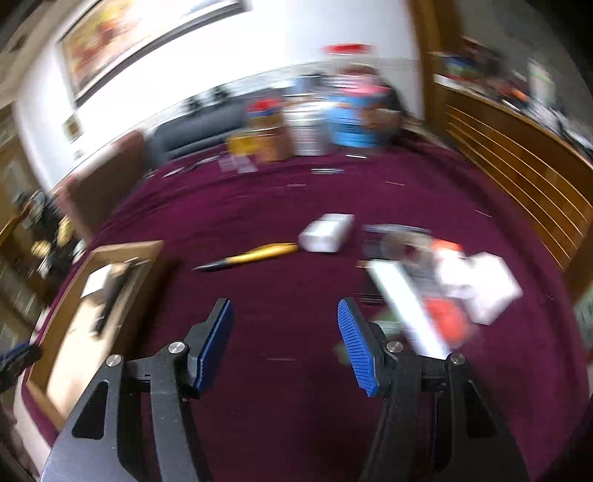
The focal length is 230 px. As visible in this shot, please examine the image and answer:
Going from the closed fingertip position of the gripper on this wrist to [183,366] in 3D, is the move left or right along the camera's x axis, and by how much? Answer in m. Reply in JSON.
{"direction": "left", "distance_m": 0.037}

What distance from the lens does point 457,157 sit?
0.30 metres

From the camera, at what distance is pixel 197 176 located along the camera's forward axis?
1.671ft

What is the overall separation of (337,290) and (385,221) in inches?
4.51

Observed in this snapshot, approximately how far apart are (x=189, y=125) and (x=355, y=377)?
5.337ft

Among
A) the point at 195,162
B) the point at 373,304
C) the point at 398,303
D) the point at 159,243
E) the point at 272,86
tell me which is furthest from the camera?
the point at 272,86

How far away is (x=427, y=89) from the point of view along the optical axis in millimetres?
1010

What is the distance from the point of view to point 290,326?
0.625 feet

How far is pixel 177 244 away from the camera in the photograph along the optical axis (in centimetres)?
32.1

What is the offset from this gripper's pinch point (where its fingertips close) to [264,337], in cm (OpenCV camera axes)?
(-1.9, 4.6, 5.8)

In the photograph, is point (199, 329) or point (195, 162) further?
point (195, 162)

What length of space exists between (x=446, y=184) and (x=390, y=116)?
0.22m

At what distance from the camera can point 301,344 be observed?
0.18 meters

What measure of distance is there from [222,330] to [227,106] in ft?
5.05

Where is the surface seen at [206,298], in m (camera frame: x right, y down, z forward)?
(-0.085, 0.060, 0.234)

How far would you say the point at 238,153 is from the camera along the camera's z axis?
0.55 meters

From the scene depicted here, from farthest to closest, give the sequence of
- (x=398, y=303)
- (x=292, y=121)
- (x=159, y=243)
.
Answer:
(x=292, y=121) → (x=159, y=243) → (x=398, y=303)

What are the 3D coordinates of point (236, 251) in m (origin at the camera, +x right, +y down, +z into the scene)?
(-0.060, 0.011, 0.280)

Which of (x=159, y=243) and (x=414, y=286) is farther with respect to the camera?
(x=159, y=243)

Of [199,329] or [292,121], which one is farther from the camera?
[292,121]

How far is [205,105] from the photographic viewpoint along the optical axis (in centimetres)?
137.9

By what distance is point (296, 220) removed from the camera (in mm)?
298

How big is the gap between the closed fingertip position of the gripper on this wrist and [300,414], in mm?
89

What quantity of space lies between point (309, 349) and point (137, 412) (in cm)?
14.3

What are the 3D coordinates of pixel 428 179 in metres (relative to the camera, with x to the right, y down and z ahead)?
(0.228, -0.101, 0.300)

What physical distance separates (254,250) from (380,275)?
0.498 ft

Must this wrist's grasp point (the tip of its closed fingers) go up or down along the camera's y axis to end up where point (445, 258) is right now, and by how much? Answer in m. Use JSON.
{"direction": "up", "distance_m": 0.022}
